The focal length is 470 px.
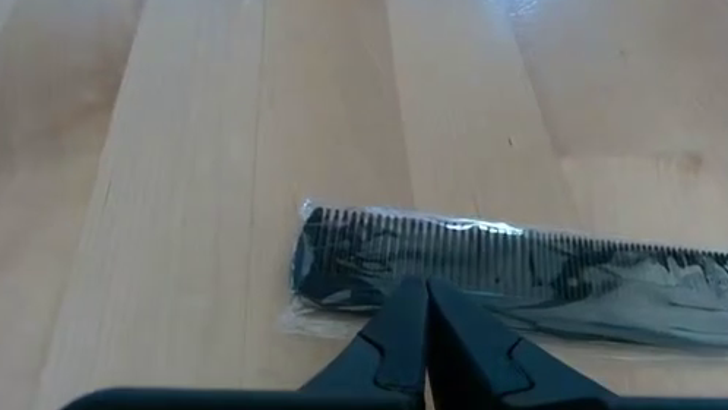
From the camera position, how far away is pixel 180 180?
0.140 meters

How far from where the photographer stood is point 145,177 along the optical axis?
14.1 centimetres

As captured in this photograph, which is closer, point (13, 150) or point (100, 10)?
point (13, 150)

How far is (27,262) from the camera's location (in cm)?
12.6

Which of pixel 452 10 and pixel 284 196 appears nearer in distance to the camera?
pixel 284 196

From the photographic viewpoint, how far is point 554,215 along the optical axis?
135 mm

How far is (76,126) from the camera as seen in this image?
0.496 ft

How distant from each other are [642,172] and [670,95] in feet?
0.127

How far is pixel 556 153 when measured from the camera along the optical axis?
14.7 centimetres

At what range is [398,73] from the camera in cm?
16.5

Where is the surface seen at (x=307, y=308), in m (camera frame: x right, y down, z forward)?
(-0.014, 0.026, 0.120)

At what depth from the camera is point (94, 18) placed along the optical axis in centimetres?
17.9

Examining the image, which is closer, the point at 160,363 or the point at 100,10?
the point at 160,363

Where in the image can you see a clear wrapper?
(535, 286)

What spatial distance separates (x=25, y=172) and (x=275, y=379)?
9.9 centimetres

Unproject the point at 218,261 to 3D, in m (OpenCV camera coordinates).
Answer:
(-0.039, 0.015, 0.127)

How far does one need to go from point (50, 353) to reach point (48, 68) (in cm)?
10.2

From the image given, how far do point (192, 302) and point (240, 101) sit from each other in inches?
2.73
